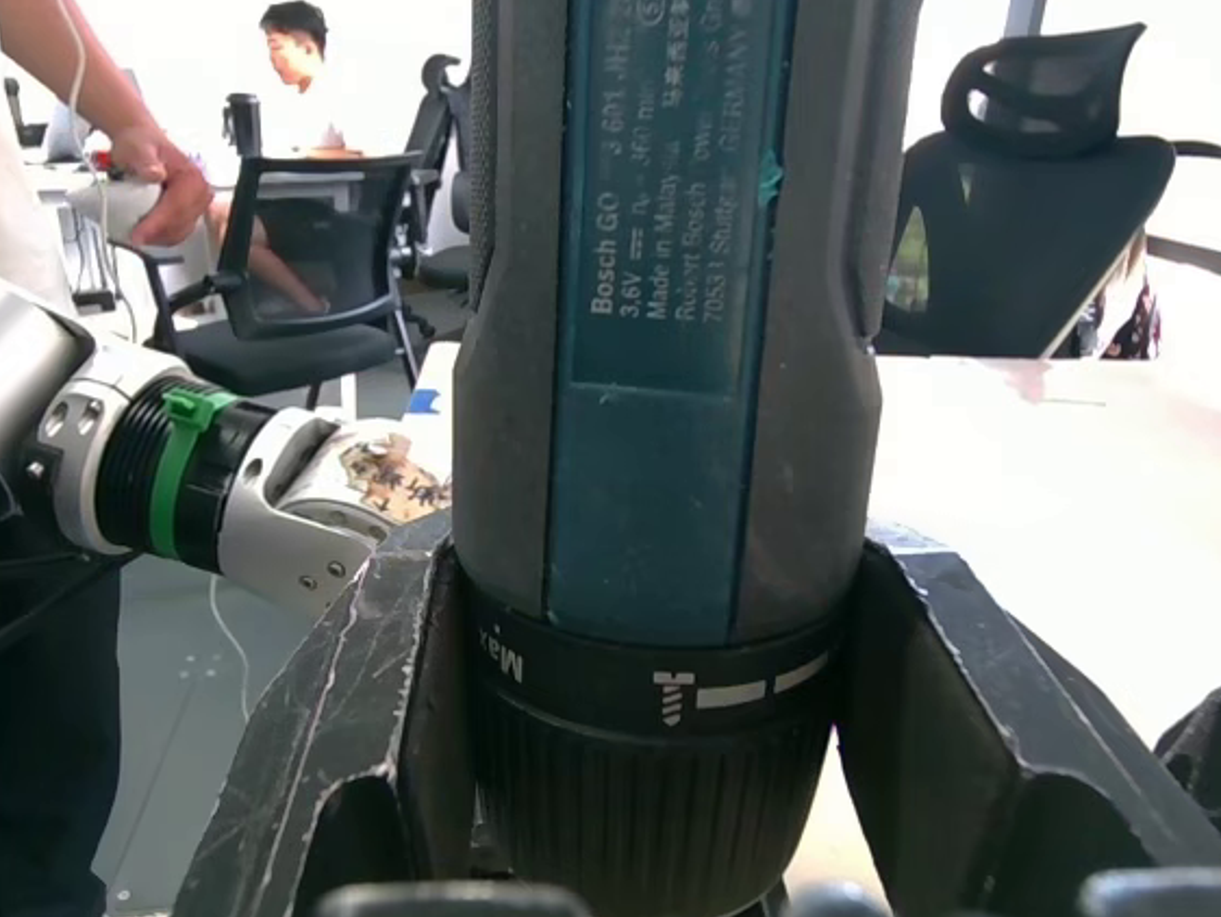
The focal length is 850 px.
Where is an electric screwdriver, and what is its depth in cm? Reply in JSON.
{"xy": [694, 81], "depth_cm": 6.0}
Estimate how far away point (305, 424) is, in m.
0.250
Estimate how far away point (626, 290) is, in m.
0.063
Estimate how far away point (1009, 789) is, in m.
0.057
